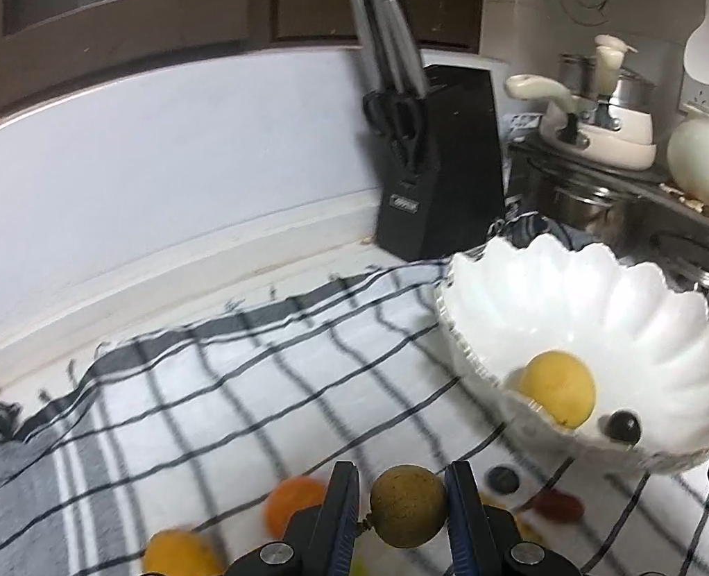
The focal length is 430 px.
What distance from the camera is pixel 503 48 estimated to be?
1.929 ft

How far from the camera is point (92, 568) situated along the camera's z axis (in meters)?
0.191

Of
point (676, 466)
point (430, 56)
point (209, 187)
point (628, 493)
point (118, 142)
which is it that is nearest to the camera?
point (676, 466)

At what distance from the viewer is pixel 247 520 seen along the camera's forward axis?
0.229 m

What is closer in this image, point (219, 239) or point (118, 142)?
point (118, 142)

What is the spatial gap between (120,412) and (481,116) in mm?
460

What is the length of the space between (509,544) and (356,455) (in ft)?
0.696

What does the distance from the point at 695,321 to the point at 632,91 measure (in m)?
0.324

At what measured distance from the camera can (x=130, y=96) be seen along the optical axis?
0.337 metres

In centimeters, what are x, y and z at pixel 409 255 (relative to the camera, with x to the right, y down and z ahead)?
(6.4, -3.9, 49.8)

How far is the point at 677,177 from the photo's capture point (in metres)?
0.437

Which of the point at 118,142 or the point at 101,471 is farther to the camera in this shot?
the point at 118,142

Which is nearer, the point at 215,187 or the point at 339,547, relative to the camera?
the point at 339,547

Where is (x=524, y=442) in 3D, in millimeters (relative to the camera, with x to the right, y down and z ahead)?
(121, 108, 274)

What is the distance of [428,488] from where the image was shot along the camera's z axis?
10.1 centimetres

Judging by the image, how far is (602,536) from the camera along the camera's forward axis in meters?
0.201

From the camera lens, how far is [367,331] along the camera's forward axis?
389mm

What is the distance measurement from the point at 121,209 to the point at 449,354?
1.144 feet

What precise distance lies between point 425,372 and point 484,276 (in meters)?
0.111

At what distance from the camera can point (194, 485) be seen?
0.251 m

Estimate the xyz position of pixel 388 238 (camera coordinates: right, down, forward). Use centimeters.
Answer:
(4.0, -6.1, 52.2)

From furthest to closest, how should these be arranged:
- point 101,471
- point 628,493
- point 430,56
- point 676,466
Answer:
point 430,56, point 101,471, point 628,493, point 676,466

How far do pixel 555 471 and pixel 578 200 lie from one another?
1.266 feet
